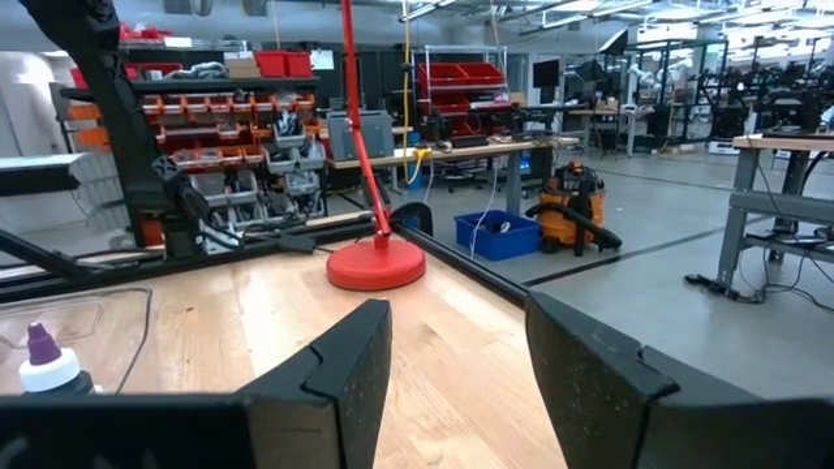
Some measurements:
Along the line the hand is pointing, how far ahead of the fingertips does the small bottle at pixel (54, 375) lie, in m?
0.115
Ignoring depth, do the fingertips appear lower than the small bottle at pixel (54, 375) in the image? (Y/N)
N
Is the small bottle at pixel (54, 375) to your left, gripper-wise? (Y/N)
Y
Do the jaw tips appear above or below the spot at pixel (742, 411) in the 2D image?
above
